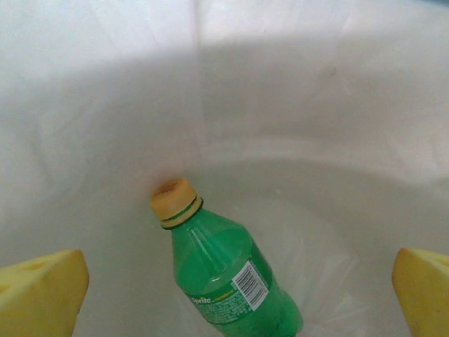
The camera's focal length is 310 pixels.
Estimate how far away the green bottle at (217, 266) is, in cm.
20.9
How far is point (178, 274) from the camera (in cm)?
20.9
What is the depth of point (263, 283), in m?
0.213
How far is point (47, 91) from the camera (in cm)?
10.3
